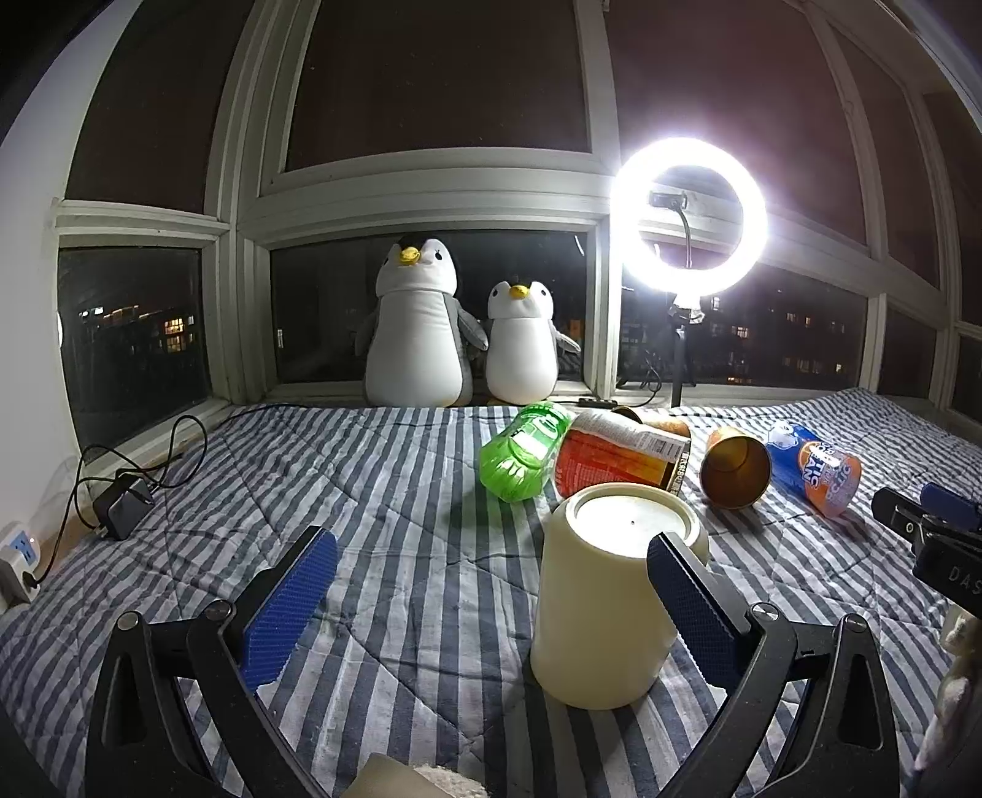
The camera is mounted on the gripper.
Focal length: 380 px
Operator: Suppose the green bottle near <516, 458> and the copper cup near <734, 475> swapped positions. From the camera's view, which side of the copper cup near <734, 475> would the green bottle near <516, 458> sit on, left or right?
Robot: Right.
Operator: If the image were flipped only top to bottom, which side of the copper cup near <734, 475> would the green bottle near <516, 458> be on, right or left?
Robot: Left.
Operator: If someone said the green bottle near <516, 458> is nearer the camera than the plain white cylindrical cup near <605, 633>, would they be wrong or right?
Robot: Wrong.
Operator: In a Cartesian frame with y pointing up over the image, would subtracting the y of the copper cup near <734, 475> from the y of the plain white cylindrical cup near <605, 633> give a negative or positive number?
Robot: Negative.
